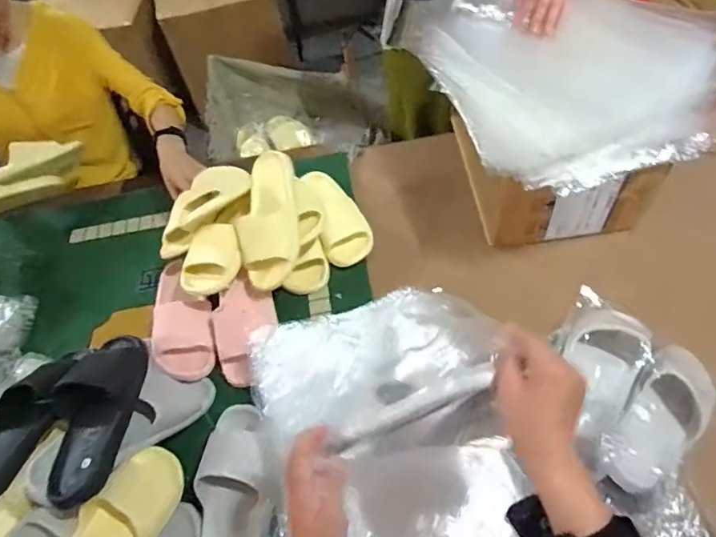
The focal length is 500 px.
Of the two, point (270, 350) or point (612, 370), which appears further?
point (270, 350)

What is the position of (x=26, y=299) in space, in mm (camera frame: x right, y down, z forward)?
(-594, 56, 916)

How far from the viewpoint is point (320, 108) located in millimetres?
1385

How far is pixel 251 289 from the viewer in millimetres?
838

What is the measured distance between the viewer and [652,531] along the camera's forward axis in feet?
2.12

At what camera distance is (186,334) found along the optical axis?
2.914 feet

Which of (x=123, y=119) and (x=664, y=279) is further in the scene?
(x=123, y=119)

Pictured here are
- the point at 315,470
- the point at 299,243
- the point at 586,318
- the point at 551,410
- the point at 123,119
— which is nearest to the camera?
the point at 551,410

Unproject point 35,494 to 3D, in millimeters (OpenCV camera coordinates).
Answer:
(-412, 290, 649)

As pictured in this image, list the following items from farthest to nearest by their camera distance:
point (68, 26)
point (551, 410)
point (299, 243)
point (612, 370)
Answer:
point (68, 26) > point (299, 243) > point (612, 370) > point (551, 410)

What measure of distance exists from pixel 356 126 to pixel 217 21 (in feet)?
2.54

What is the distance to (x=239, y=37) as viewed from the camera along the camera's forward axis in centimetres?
184.5

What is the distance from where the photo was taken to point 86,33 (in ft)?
3.57

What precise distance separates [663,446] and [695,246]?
0.49 meters

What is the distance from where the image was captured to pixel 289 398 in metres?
0.76

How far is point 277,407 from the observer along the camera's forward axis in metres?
0.75

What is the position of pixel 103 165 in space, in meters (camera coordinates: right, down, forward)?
(-0.602, -0.244, 1.212)

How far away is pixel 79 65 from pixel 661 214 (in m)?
1.25

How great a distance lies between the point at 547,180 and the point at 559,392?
0.41 meters

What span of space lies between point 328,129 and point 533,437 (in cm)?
110.8

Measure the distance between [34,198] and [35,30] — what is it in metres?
0.34

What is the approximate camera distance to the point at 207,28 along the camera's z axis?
5.902ft
